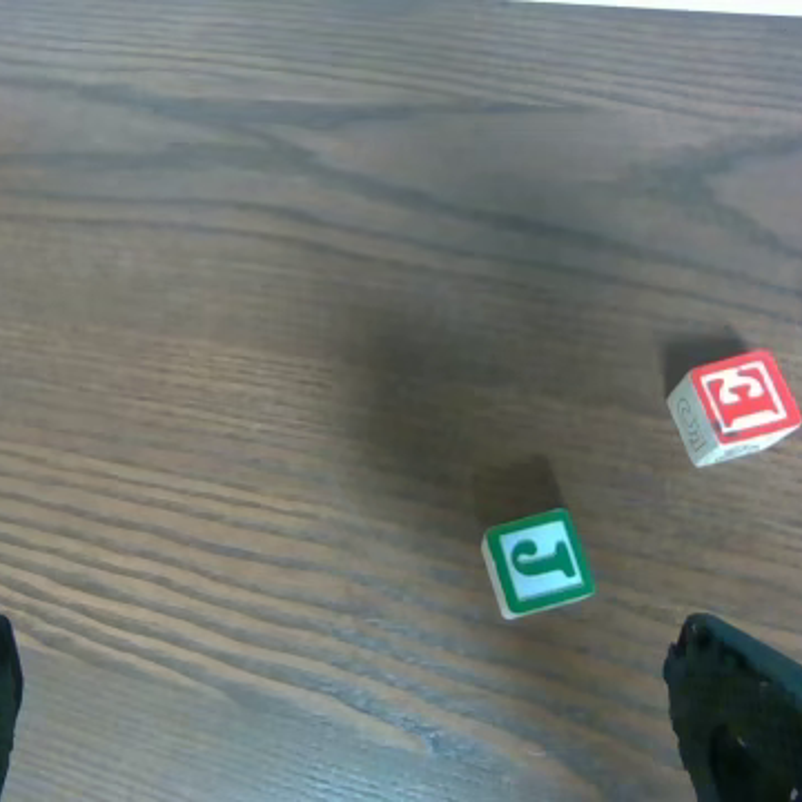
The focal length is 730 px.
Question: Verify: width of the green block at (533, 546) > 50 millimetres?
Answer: No

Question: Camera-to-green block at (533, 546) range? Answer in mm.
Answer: Approx. 247 millimetres

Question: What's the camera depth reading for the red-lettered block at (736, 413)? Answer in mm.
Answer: Approx. 252 millimetres

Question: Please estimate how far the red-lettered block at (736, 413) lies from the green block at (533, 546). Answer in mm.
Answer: Approx. 86 millimetres

